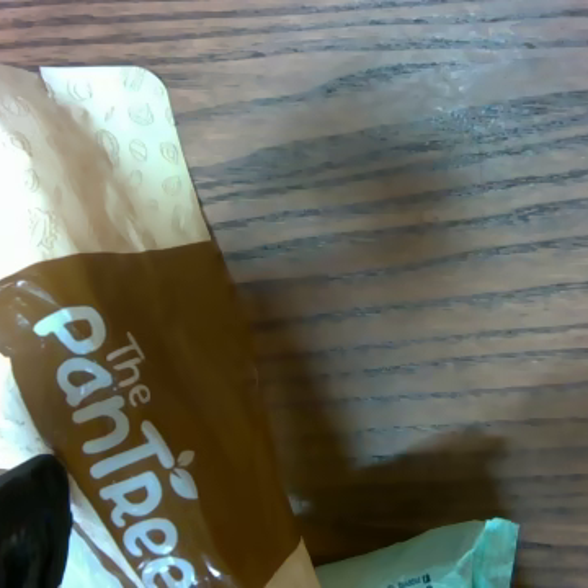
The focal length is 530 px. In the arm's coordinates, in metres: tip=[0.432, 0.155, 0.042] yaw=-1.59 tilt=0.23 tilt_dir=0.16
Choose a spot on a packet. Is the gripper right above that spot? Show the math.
Packet: at (40, 334)
Going straight down, the gripper lands at: (357, 387)
Error right in the picture: about -0.052 m
Error up in the picture: about 0.028 m
Picture right, in the arm's axes = (cos(yaw), sin(yaw)) = (cos(-1.59), sin(-1.59)) = (-0.019, -1.000)
Picture up, in the arm's axes = (-sin(yaw), cos(yaw)) = (1.000, -0.019)
Move = error right * picture right + error up * picture up = -0.052 * (-0.019, -1.000) + 0.028 * (1.000, -0.019) = (0.029, 0.051) m
Target = tip + move = (0.432, 0.155) + (0.029, 0.051) = (0.461, 0.206) m
Length of the move = sqrt(0.029^2 + 0.051^2) = 0.059 m
Lined up (within 0.02 m)? 0.059 >= 0.02, so no
